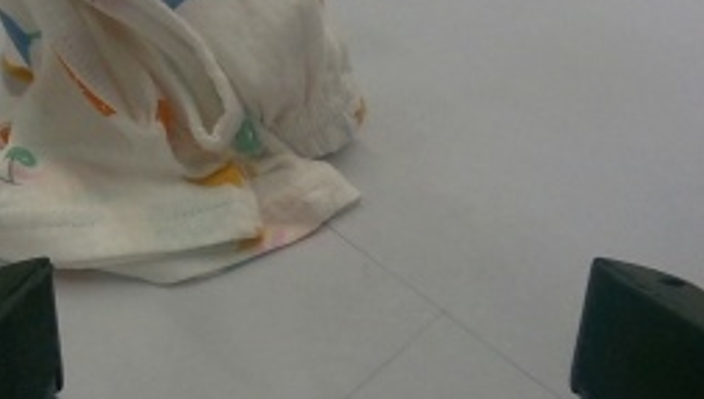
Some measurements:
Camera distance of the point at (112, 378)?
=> 15.1cm.
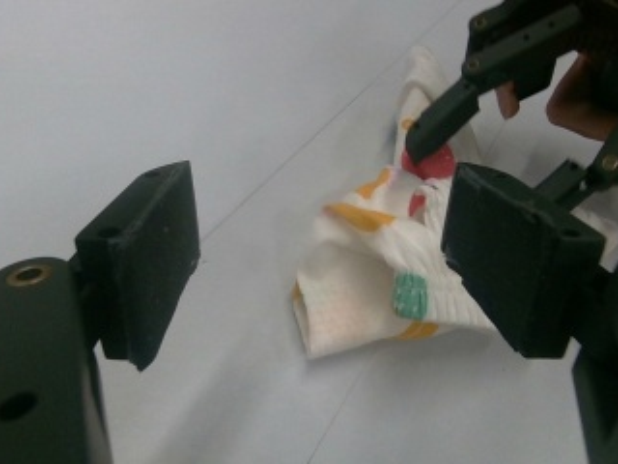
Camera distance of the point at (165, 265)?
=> 9.0cm.
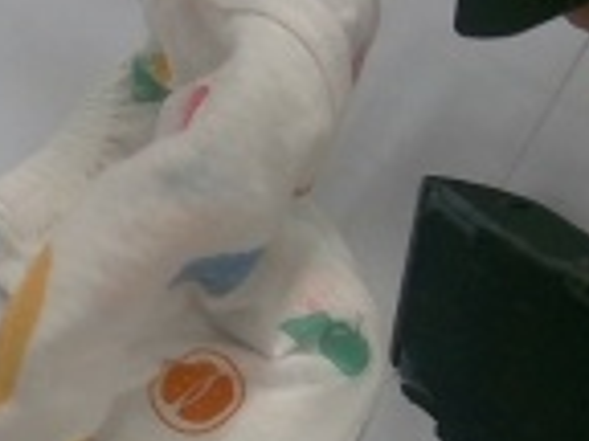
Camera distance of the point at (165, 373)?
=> 23.0cm.
